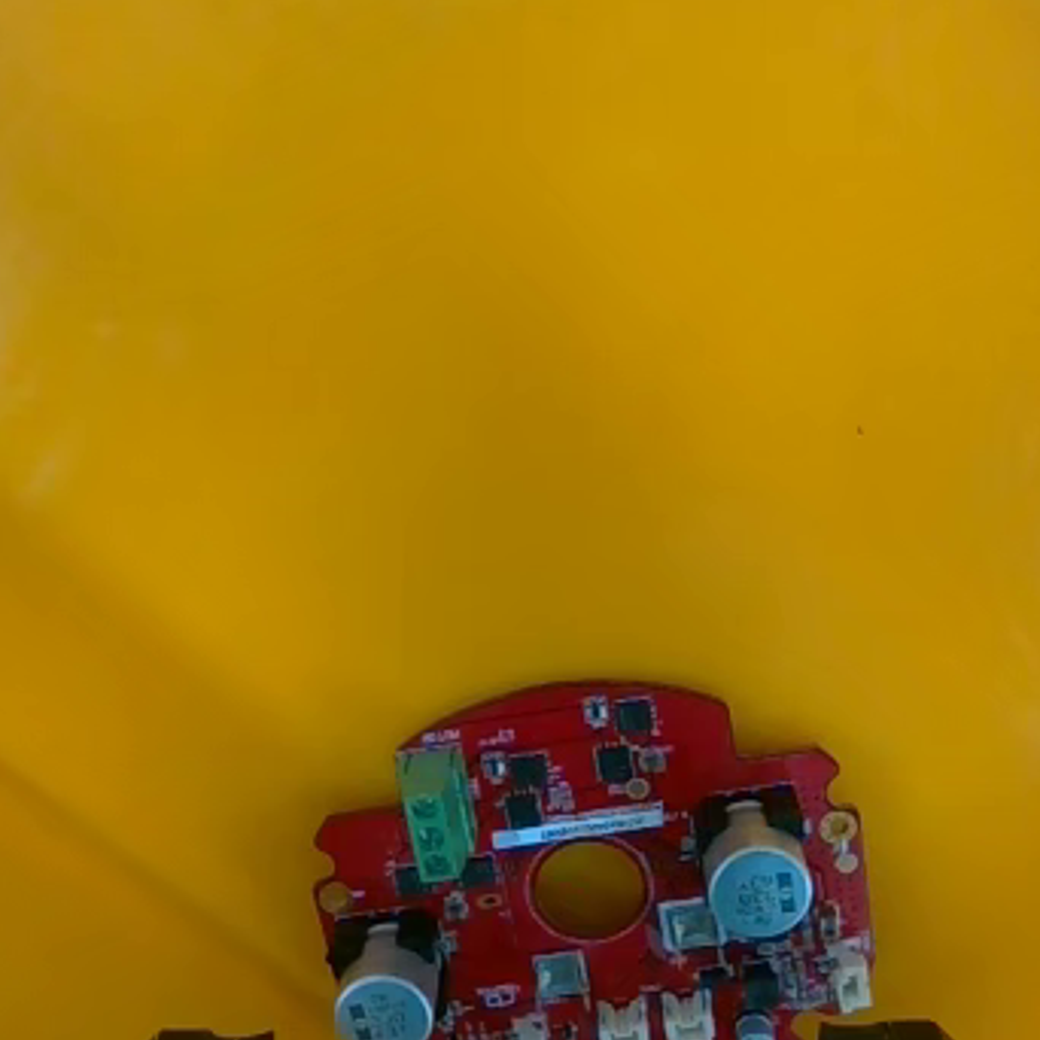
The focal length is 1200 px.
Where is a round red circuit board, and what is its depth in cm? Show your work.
Pixel: (594, 904)
Edges: (325, 933), (868, 894)
Apparent size = sqrt((868 - 325)^2 + (933 - 894)^2) = 544 px
True size: about 9.1 cm
Depth = focal length * true size / apparent size = 1200 * 9.1 / 544 = 20.1 cm
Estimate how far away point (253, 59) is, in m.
0.148
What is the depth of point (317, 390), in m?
0.167
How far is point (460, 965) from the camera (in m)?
0.202
